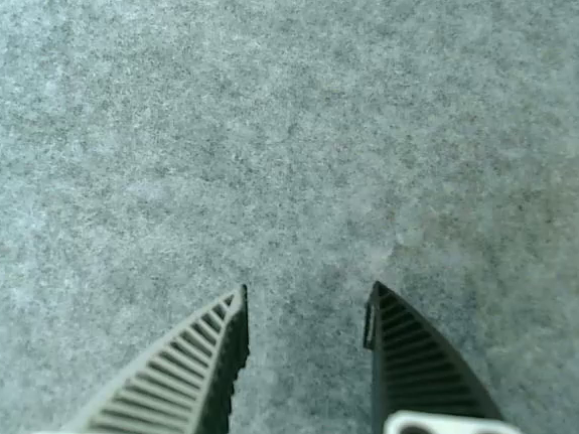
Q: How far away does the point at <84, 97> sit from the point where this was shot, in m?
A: About 0.185 m from the camera.
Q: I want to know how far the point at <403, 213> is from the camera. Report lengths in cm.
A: That's 16.6 cm.
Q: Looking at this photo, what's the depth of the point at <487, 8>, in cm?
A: Looks like 18.9 cm.
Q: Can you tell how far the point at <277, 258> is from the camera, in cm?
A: The camera is 16.3 cm from the point at <277, 258>.
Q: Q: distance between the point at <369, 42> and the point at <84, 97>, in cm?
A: 11.7 cm or so.
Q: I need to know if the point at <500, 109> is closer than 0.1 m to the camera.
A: no
